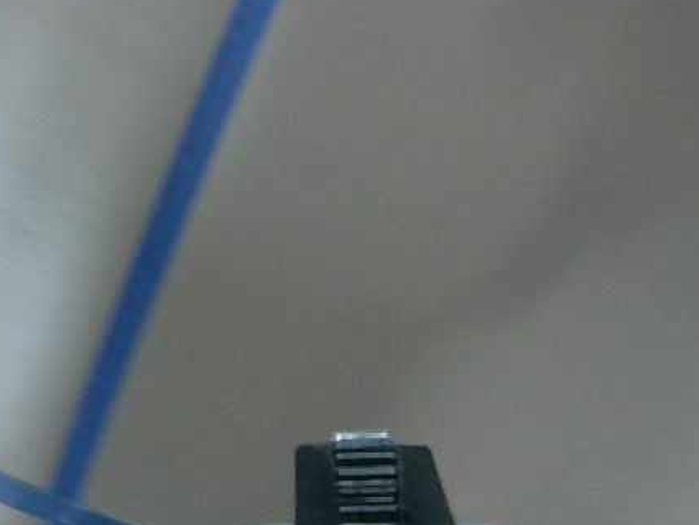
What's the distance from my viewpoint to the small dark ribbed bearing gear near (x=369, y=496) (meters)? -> About 0.139 m
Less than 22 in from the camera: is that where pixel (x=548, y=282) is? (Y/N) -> Y
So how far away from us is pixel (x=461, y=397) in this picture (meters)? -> About 0.235 m
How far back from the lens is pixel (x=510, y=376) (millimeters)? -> About 234 mm
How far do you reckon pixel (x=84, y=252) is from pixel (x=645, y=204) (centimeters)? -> About 16.3 cm
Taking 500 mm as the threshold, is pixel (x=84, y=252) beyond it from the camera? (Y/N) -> N
